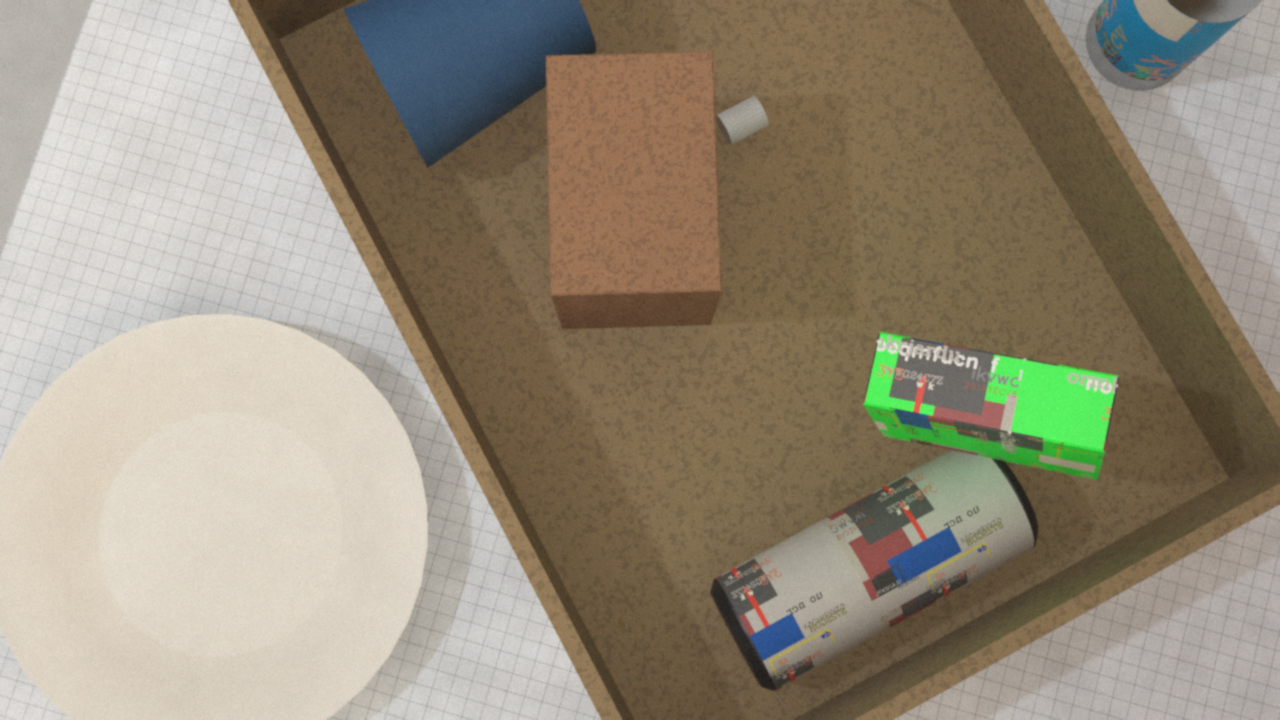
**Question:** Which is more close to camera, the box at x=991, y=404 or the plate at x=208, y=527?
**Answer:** The box

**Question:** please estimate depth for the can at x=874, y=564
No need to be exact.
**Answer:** 57cm

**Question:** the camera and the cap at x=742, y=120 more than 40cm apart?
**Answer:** Yes

